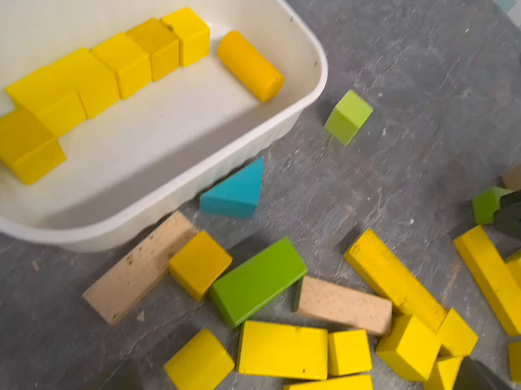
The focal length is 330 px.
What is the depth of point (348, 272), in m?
0.271
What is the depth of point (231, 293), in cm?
20.9
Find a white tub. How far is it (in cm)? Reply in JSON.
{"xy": [173, 137], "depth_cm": 26.9}
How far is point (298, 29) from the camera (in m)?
0.277
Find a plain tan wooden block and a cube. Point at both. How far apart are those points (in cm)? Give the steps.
Plain tan wooden block: pixel (120, 289), depth ≈ 20.5 cm
Cube: pixel (18, 139), depth ≈ 20.4 cm
Difference in the image plane ≈ 10.7 cm
Depth difference = 20.5 - 20.4 = 0.1 cm
Straight-line distance = √(difference in the image plane² + depth difference²) = √(10.7² + 0.1²) = 10.7 cm
